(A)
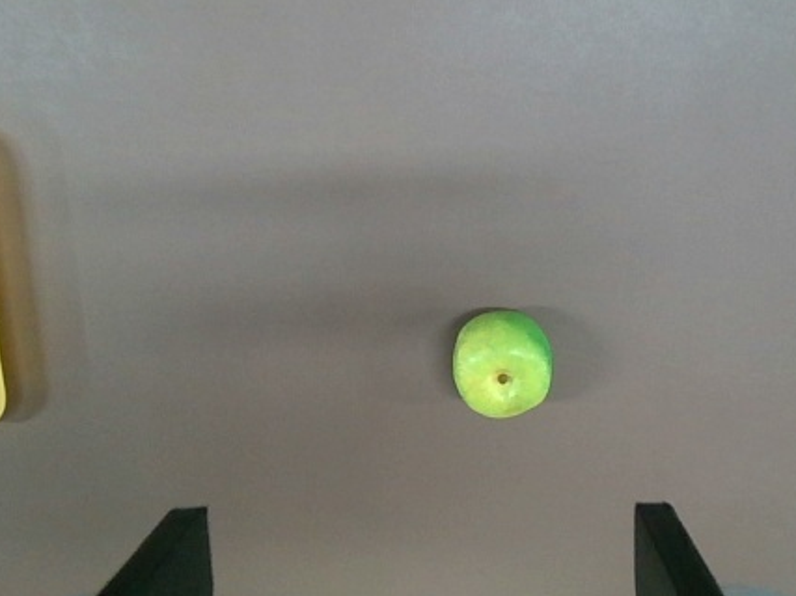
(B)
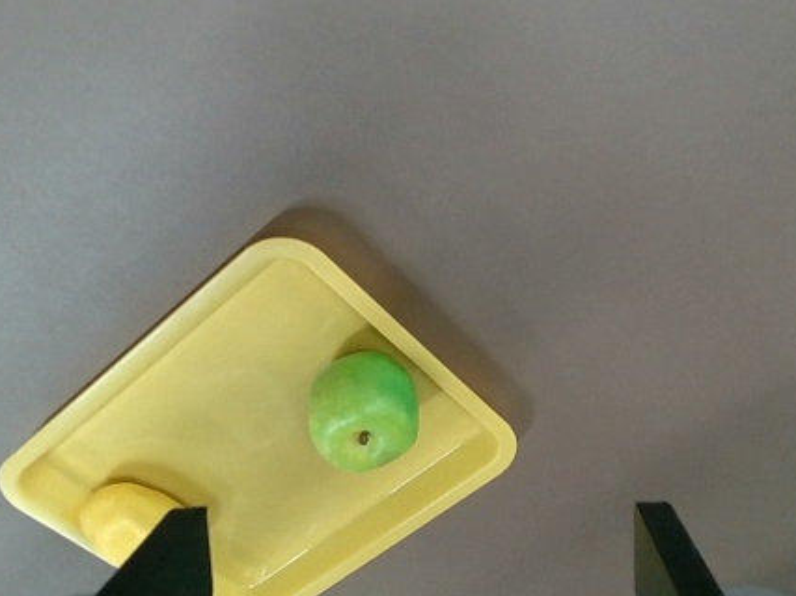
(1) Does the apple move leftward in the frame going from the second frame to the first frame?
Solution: no
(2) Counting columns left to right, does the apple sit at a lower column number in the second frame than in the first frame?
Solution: yes
